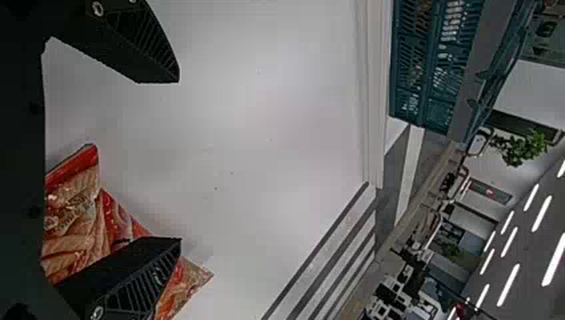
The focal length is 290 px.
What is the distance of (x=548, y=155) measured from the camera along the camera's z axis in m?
9.28

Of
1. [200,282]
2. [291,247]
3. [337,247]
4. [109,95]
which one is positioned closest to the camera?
[109,95]

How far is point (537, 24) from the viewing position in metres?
7.88

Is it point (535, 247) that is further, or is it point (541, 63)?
point (541, 63)

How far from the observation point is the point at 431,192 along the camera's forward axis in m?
7.29

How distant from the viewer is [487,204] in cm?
1237.3

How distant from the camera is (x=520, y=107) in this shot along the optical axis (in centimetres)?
911.5

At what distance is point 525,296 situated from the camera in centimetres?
570.4

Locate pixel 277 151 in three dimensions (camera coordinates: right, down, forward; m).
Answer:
(-0.012, -0.010, 0.374)

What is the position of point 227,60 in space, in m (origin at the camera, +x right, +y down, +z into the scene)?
(-0.053, -0.087, 0.255)

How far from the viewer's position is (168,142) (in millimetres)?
247

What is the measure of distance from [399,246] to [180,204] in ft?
23.58

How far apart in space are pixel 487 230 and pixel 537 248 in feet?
22.00

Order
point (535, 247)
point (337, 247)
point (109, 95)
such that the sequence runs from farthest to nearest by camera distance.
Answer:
point (535, 247)
point (337, 247)
point (109, 95)

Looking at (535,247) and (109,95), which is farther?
(535,247)

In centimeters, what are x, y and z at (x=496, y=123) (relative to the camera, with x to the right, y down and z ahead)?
(706.2, -119.6, 968.3)

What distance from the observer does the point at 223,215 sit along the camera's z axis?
0.35m

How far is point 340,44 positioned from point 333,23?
1.40 inches

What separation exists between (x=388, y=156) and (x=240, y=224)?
3402 mm

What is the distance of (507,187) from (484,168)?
3.614 ft

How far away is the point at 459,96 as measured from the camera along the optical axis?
0.48 m

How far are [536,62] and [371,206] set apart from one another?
303.93 inches

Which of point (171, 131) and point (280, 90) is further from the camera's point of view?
point (280, 90)
